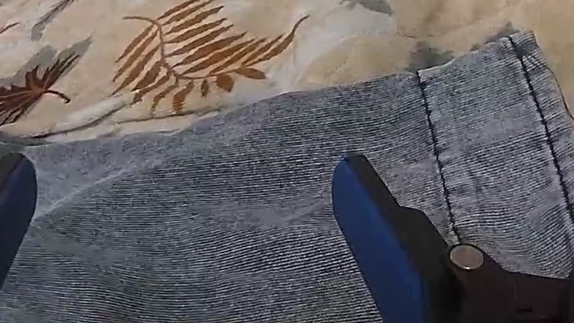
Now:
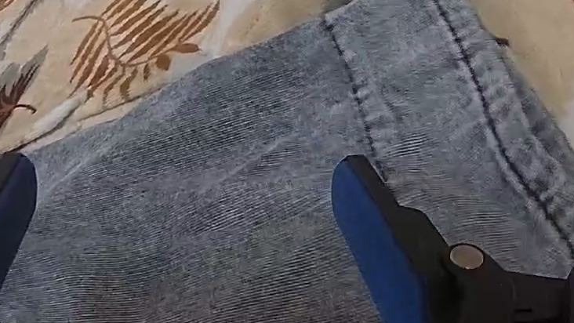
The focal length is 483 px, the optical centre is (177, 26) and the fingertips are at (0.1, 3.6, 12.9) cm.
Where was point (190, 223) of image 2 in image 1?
[247, 258]
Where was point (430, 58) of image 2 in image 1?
[517, 134]
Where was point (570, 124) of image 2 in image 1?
out of view
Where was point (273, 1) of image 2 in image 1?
[362, 47]
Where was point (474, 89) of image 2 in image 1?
[555, 173]
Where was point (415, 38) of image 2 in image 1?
[503, 113]
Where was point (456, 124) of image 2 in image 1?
[533, 203]
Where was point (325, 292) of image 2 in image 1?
out of view
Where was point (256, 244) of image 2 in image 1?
[322, 292]
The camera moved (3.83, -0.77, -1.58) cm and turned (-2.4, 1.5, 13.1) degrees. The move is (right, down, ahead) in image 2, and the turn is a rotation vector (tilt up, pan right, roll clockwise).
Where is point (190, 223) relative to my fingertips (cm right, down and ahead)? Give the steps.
Same point in image 1: (247, 258)
Lens distortion: too large to triangulate
Depth by eye ≈ 20.3 cm
Right of the camera ≈ 0.6 cm
Down from the camera ≈ 8.8 cm
From the fingertips = (right, down, depth) - fingertips = (0.6, 8.8, 20.3) - (0.1, 3.6, 12.9) = (0.5, 5.2, 7.4) cm
If I closed now, would that point be between the fingertips? no
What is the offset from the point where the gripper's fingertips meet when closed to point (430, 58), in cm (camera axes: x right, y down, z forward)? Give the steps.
Same point in image 1: (517, 134)
Lens distortion: too large to triangulate
Depth by eye ≈ 18.6 cm
Right of the camera ≈ 10.8 cm
Down from the camera ≈ 1.4 cm
From the fingertips = (right, down, depth) - fingertips = (10.8, 1.4, 18.6) - (0.1, 3.6, 12.9) = (10.7, -2.2, 5.7) cm
If I closed now, would that point be between the fingertips? no
